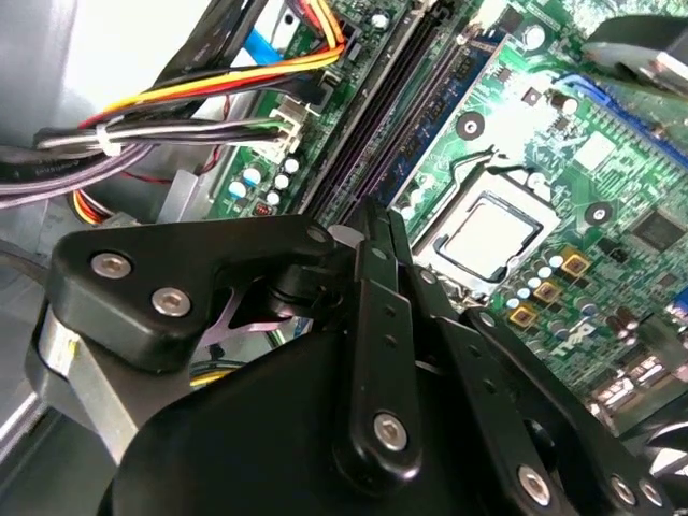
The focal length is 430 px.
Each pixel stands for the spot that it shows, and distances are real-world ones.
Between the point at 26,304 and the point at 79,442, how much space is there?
110mm

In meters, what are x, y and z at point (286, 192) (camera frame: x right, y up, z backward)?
(-0.025, 0.027, -0.191)

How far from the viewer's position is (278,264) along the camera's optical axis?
10.8cm

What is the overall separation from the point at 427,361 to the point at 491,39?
12.5cm

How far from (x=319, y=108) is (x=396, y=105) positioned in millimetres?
32

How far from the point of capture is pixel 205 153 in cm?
20.2

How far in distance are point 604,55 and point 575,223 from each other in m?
0.086

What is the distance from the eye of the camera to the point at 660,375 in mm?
228

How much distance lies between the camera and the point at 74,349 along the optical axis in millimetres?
74

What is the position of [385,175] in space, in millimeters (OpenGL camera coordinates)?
(19, 35, -189)

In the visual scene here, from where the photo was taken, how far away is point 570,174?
7.38 inches

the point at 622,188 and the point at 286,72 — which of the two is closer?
the point at 286,72

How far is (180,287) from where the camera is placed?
0.260 feet

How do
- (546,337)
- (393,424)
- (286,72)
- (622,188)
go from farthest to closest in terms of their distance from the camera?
(546,337) > (622,188) > (286,72) > (393,424)

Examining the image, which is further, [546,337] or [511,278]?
[546,337]

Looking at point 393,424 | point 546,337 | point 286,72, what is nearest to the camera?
point 393,424

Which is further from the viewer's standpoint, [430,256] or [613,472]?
[430,256]

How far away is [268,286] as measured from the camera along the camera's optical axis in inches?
4.48

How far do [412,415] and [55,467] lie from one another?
8.53 inches

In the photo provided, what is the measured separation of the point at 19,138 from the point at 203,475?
226 mm

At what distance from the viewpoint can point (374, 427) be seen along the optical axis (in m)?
0.064

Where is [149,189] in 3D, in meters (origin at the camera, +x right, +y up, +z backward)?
(-0.098, 0.033, -0.215)

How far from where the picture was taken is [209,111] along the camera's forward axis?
191mm
